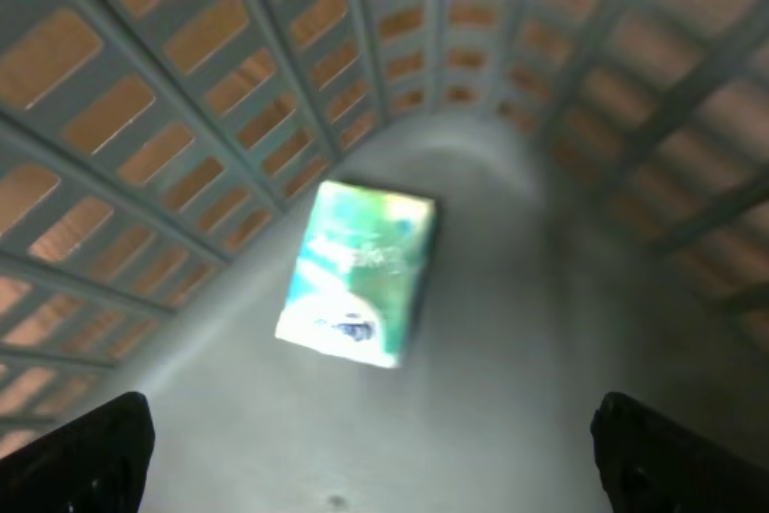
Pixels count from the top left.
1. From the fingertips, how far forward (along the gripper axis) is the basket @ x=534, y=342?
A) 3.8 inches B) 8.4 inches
A) 3.8 inches
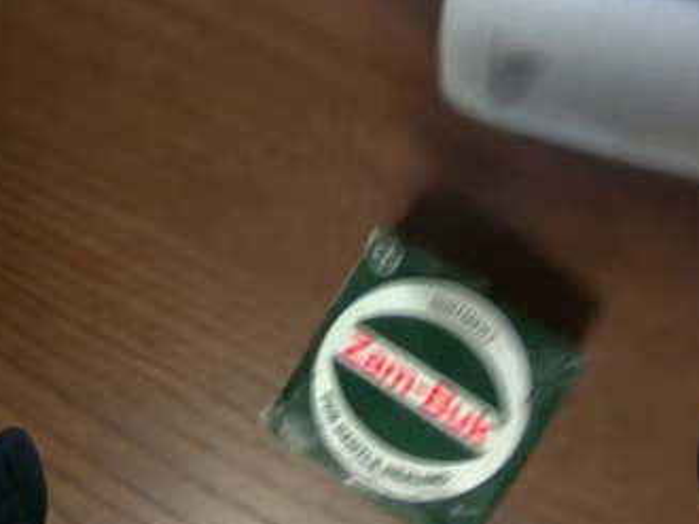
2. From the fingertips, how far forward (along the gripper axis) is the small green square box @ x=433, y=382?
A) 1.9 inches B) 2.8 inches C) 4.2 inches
B) 2.8 inches
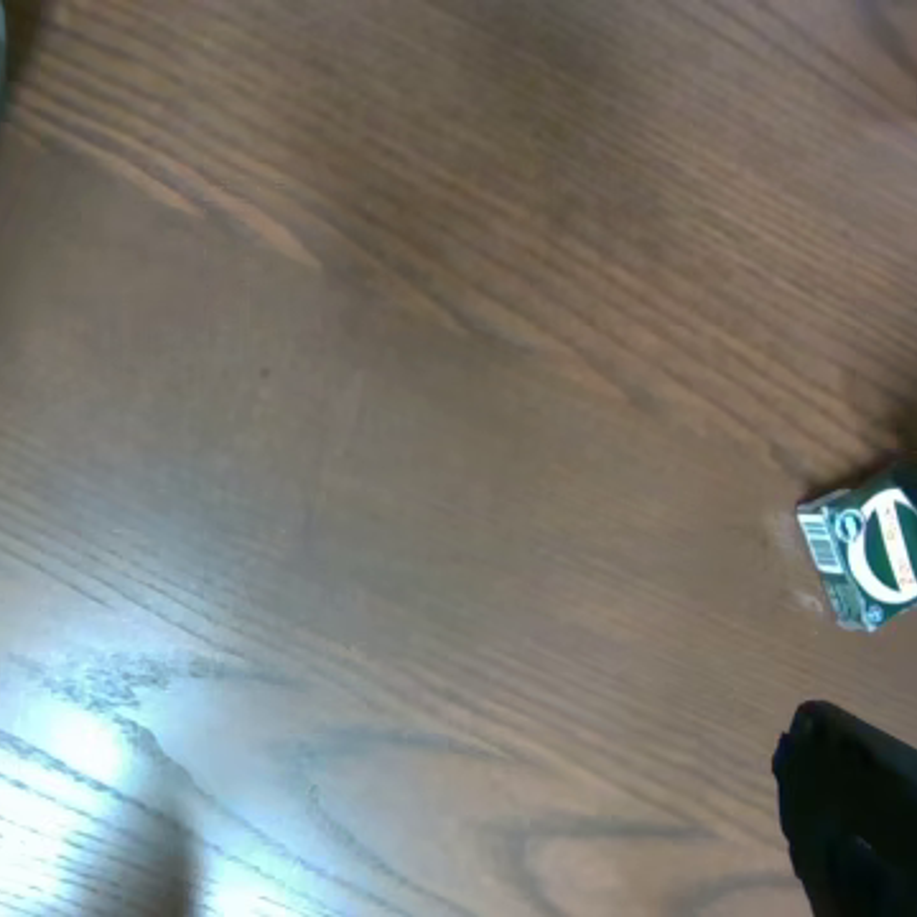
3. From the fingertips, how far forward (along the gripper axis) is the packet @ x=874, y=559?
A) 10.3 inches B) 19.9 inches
A) 10.3 inches
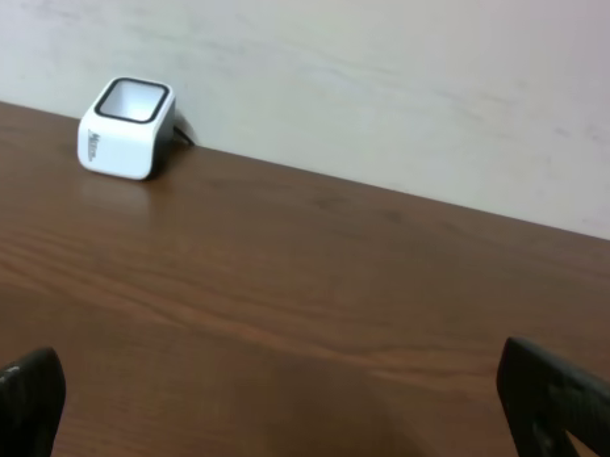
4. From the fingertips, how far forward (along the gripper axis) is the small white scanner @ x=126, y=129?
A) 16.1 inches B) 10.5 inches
A) 16.1 inches
